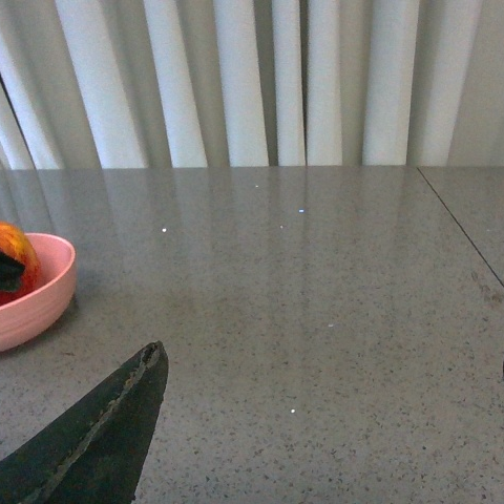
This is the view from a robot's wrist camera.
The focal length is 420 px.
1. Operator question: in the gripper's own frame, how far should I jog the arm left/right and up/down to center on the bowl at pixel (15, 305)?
20.2 cm to the left and 10.6 cm down
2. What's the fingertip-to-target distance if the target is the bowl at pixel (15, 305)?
27.8 cm
